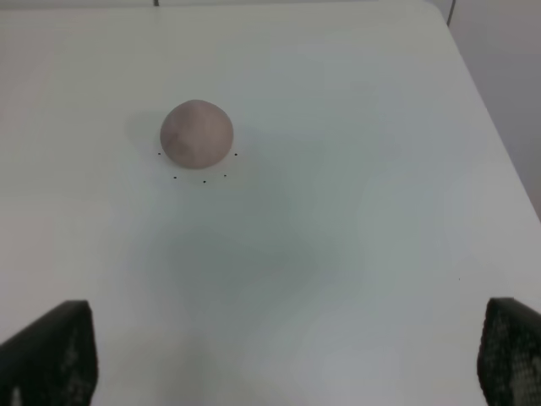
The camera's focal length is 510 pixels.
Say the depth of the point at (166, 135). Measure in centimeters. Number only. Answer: 49.6
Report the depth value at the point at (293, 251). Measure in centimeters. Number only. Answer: 45.3
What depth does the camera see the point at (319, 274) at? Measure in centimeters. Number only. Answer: 43.9
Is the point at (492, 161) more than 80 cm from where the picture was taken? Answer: no
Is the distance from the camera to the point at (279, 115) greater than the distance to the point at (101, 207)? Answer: yes
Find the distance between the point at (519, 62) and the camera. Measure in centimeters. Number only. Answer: 78.3
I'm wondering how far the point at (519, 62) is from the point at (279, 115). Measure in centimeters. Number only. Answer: 43.8
